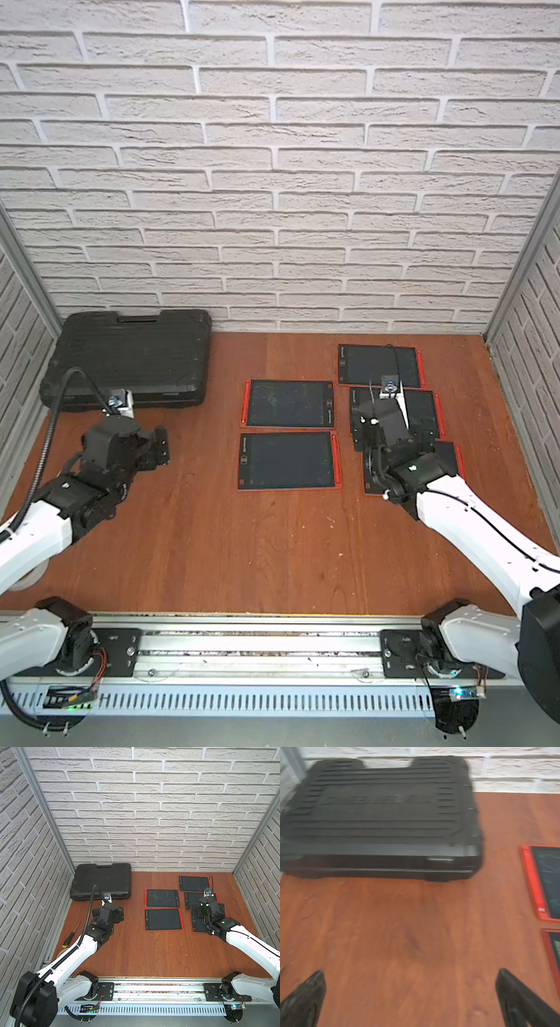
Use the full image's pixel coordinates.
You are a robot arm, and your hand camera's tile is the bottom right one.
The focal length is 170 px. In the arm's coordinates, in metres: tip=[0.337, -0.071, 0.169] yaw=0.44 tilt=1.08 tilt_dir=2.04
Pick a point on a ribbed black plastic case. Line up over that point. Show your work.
Ribbed black plastic case: at (372, 819)
Where the gripper would land: (419, 992)
Gap right in the picture ≈ -0.073 m
Gap up in the picture ≈ 0.229 m
Picture right, in the arm's axes = (cos(yaw), sin(yaw)) = (cos(0.44), sin(0.44)) = (0.905, 0.426)
Picture up, in the arm's axes = (-sin(yaw), cos(yaw)) = (-0.426, 0.905)
Move = gap right × picture right + gap up × picture up = -0.073 × (0.905, 0.426) + 0.229 × (-0.426, 0.905) = (-0.164, 0.176) m
Target = tip + move = (0.337, -0.071) + (-0.164, 0.176) = (0.173, 0.105) m
Length of the move = √((-0.164)² + 0.176²) = 0.241 m
Lined up before the move (within 0.02 m)? 0.241 ≥ 0.02, so no
